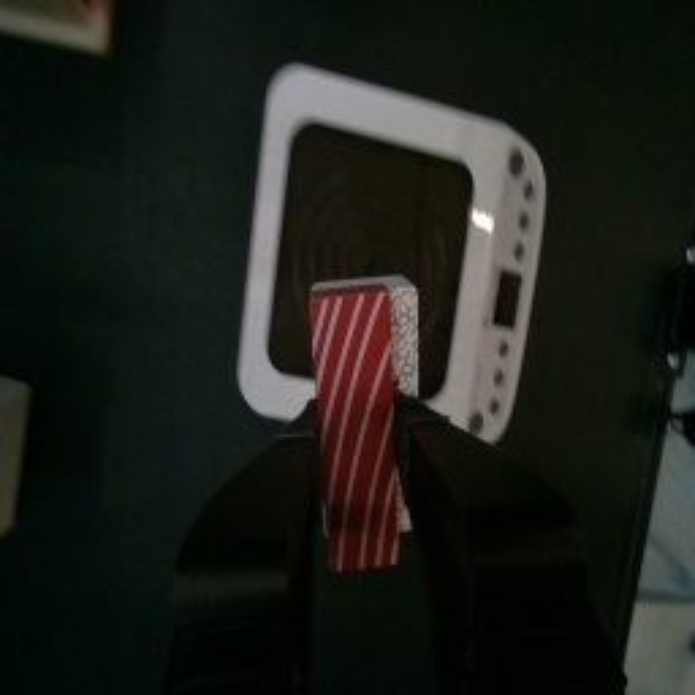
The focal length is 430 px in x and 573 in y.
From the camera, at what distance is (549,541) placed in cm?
7.2

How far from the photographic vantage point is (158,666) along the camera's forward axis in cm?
25.5

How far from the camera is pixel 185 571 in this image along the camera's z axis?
0.07 metres

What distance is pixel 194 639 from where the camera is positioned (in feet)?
0.23

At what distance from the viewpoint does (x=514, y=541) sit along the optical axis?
72 mm

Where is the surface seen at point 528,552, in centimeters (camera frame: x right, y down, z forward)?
(3.0, 2.6, 7.1)

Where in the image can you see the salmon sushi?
(362,435)

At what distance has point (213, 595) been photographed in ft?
0.23

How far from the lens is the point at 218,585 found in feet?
0.23

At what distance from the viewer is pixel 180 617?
70 millimetres

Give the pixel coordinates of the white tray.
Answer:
(299, 245)
